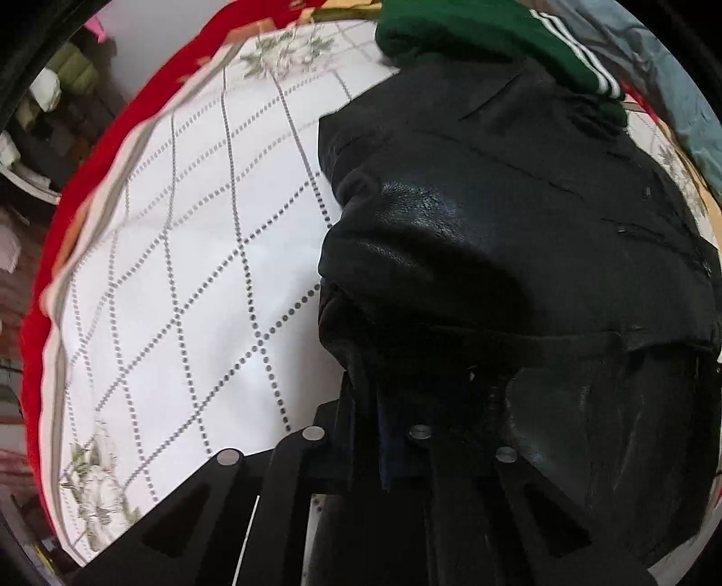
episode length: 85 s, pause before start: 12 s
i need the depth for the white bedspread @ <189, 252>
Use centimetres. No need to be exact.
Roughly 18 centimeters
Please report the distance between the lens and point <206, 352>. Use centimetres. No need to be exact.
Roughly 16 centimeters
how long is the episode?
85 seconds
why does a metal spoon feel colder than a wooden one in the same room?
metal conducts heat away from your hand faster than wood does.
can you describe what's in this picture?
a dark gripper reaches toward a bunched-up black garment on a white surface with dotted diamond lines and floral prints, with green striped fabric behind it.
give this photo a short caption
gripper over a crumpled black garment
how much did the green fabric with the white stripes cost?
there's no way to tell its price from the photo.
